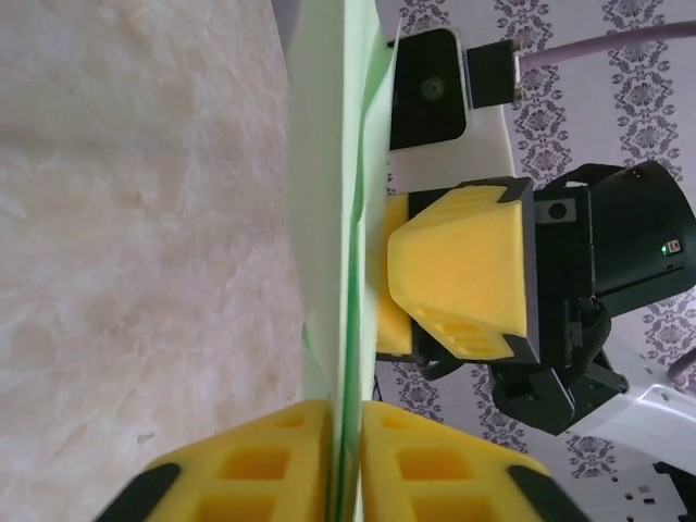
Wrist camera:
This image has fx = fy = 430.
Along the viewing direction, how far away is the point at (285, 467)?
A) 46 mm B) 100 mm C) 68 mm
C
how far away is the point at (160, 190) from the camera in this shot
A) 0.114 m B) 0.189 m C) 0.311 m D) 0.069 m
C
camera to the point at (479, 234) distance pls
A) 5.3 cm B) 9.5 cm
B
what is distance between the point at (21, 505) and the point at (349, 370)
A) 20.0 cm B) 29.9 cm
A
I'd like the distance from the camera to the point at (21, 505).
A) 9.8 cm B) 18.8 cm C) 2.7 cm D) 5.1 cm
B
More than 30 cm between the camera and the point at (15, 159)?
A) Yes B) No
B
